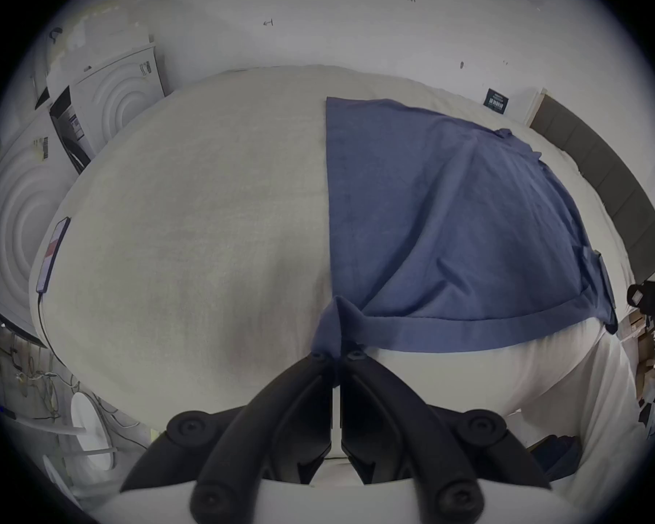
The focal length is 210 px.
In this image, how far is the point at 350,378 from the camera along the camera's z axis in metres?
0.080

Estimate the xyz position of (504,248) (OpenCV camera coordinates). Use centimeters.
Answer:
(20.1, -1.4, 17.9)

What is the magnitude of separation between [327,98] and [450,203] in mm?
332

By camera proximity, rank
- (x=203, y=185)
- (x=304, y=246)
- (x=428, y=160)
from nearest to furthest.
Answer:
(x=304, y=246), (x=203, y=185), (x=428, y=160)

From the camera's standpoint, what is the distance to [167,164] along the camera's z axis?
0.229m

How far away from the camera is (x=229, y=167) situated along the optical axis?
0.219m

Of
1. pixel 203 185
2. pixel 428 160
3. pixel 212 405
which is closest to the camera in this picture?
pixel 212 405

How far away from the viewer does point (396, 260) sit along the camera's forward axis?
0.540ft

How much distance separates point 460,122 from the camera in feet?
1.085

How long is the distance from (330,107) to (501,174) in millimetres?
333

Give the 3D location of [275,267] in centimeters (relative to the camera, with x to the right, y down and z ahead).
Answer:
(-4.1, 0.4, 15.9)

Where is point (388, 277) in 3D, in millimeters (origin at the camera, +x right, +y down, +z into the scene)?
(48, 12, 158)

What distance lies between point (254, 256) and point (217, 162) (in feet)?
0.534

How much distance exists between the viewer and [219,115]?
1.008 feet

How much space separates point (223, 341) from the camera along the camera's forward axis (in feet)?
0.429

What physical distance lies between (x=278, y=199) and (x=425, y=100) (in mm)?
575

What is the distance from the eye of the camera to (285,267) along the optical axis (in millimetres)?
160

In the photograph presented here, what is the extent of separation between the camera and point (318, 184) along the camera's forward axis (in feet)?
0.673

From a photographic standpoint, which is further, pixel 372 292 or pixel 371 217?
pixel 371 217

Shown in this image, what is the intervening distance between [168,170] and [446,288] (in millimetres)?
369

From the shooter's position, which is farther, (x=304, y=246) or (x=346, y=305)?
(x=304, y=246)

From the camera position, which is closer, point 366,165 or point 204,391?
point 204,391

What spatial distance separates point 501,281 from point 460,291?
6.4 centimetres
